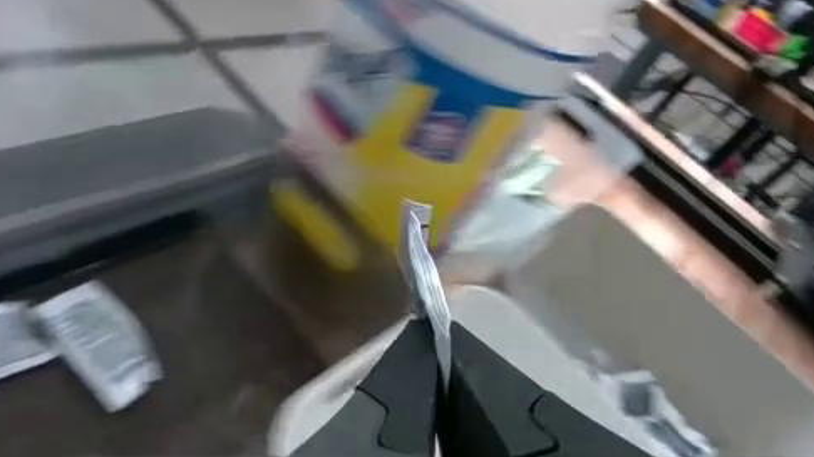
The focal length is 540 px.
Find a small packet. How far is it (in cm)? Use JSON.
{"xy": [94, 328], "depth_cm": 23.6}
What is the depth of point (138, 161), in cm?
24.4
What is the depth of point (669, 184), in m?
0.590
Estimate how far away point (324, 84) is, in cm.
23.6
